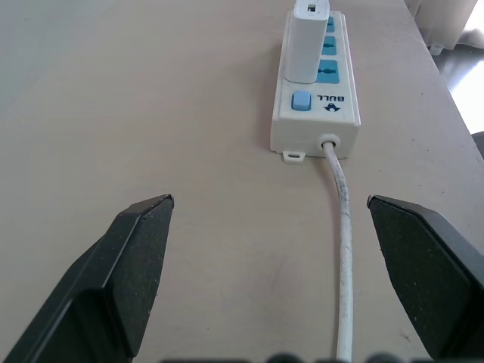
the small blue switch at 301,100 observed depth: 19.6 cm
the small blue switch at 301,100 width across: 1.2 cm
